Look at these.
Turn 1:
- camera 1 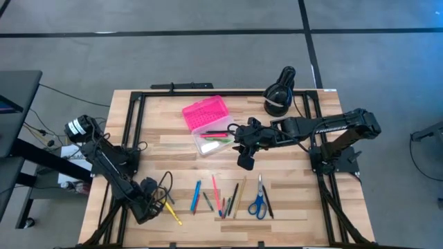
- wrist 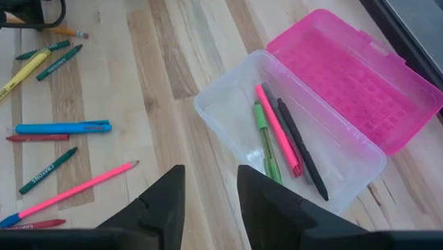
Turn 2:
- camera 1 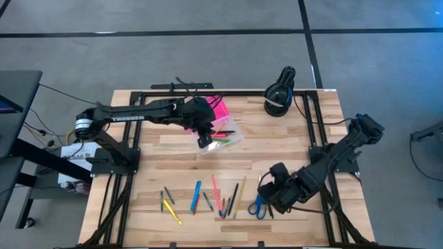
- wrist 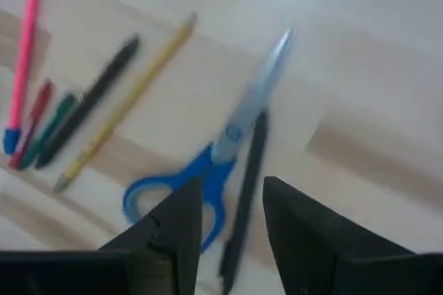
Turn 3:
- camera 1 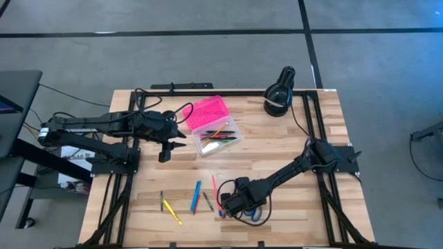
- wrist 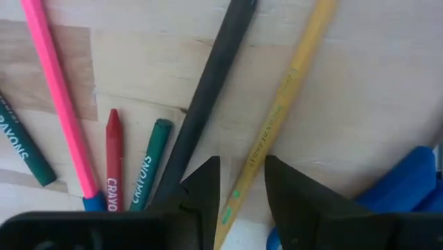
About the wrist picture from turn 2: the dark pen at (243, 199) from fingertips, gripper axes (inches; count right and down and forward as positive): [0.7, 2.6, 3.9]
